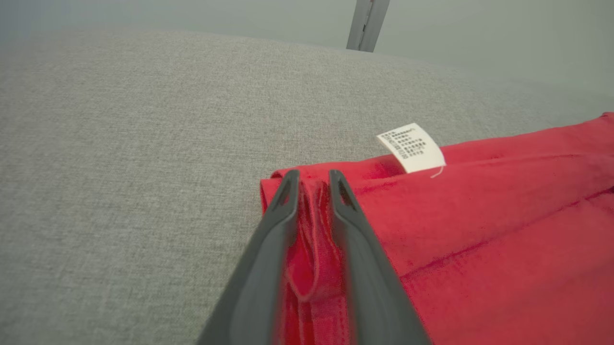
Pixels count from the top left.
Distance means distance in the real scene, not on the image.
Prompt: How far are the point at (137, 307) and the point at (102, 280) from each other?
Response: approximately 2.2 cm

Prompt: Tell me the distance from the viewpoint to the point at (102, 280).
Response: approximately 9.8 cm

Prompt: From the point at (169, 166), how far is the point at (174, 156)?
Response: approximately 0.8 cm

